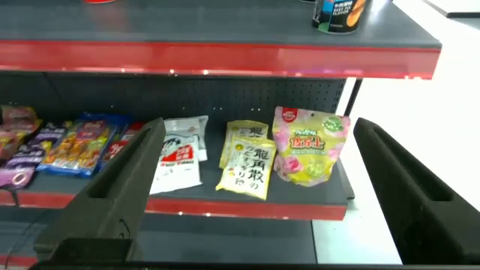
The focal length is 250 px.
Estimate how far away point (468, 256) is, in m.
0.062
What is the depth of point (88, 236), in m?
0.064
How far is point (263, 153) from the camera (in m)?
0.713
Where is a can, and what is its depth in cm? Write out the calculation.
Location: (337, 14)
Edge pixels: (313, 16), (360, 16)
Size in the image = 360 − 313 = 47 px
True size ≈ 5.9 cm
Distance from the camera = focal length × true size ÷ size in the image = 250 × 5.9 ÷ 47 = 31.4 cm
